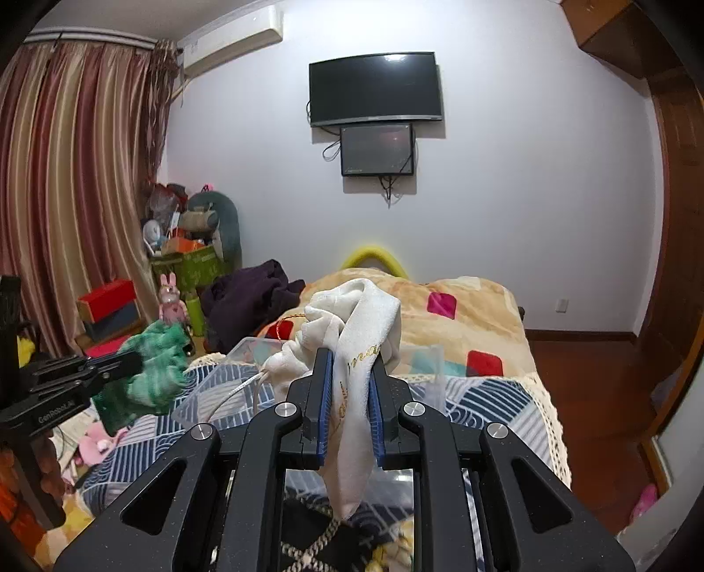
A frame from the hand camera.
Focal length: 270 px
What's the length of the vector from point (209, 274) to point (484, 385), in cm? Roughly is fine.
Approx. 165 centimetres.
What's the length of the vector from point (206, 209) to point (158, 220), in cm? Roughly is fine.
Approx. 44 centimetres.
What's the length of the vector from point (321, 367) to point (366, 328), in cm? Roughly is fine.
Approx. 3 centimetres.
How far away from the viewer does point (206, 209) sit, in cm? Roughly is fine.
Approx. 162 centimetres.
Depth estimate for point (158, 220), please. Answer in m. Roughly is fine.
Approx. 1.62 metres.
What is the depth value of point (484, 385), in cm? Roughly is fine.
Approx. 29 centimetres.
